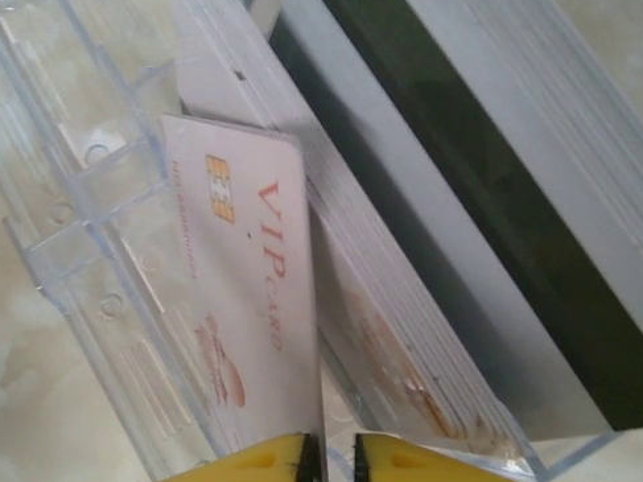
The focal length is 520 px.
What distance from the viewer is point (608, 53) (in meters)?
0.196

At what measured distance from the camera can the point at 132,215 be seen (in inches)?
7.05

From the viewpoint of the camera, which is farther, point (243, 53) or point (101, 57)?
point (101, 57)

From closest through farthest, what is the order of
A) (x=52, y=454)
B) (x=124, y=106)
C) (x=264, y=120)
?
1. (x=264, y=120)
2. (x=52, y=454)
3. (x=124, y=106)

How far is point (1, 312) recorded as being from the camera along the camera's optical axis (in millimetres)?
171

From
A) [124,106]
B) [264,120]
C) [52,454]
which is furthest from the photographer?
[124,106]

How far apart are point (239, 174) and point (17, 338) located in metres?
0.127

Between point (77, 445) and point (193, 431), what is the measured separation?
0.121 ft

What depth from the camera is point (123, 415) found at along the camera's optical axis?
165 mm

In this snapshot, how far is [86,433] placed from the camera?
0.163 metres

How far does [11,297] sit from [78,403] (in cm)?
4.2

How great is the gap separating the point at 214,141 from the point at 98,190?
107 mm

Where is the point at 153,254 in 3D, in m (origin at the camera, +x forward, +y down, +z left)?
(0.176, 0.005, 0.057)

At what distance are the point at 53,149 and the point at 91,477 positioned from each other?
4.36 inches

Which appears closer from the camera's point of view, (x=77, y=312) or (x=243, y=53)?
(x=243, y=53)

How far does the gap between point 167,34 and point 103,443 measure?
0.472 feet

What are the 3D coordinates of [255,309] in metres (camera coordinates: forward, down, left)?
(0.096, 0.013, 0.012)

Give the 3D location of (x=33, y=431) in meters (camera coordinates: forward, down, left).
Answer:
(0.163, 0.060, 0.092)

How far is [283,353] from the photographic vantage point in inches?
3.53

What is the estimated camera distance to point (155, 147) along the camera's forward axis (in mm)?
185

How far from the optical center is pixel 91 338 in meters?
0.170

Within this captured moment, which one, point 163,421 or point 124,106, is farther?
point 124,106

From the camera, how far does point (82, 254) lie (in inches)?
6.93
